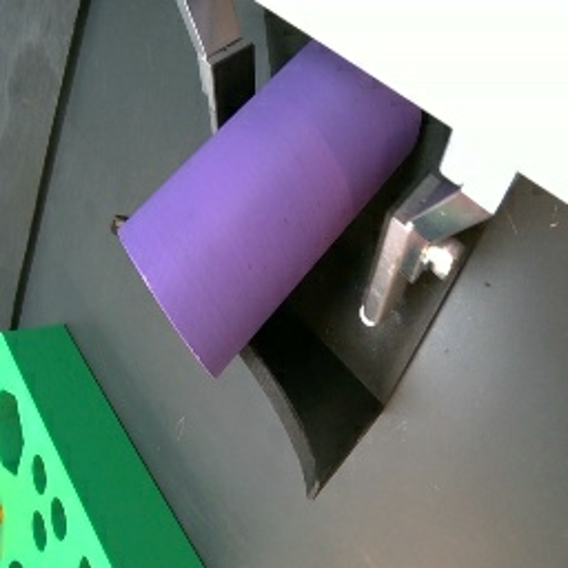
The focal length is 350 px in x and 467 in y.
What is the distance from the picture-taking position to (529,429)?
0.445 ft

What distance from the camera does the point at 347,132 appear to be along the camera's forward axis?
11.1 cm

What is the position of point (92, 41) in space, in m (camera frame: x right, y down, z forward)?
(-0.155, -0.155, 0.288)

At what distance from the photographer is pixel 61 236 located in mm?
321

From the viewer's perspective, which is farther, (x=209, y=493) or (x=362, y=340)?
(x=209, y=493)

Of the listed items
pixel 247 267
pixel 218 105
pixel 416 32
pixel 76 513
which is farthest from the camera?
pixel 76 513

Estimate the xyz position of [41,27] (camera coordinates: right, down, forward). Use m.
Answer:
(-0.194, -0.160, 0.283)

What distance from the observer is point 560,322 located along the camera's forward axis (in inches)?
5.12

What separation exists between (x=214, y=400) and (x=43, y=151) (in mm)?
246

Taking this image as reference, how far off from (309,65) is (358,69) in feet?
0.053

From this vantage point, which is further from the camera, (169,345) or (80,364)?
(80,364)

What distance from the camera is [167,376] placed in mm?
247

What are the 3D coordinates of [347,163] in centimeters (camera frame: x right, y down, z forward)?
(2.3, -3.0, 11.3)

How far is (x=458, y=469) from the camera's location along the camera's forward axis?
149 millimetres

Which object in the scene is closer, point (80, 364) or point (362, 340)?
point (362, 340)

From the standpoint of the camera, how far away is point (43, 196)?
33.4cm

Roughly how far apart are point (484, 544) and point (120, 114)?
30.4cm

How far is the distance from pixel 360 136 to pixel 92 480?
0.237 metres

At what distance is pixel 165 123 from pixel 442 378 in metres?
0.212

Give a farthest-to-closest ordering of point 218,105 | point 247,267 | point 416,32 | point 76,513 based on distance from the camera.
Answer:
point 76,513 > point 218,105 > point 247,267 > point 416,32

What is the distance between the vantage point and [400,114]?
119mm

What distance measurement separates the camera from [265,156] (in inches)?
4.15
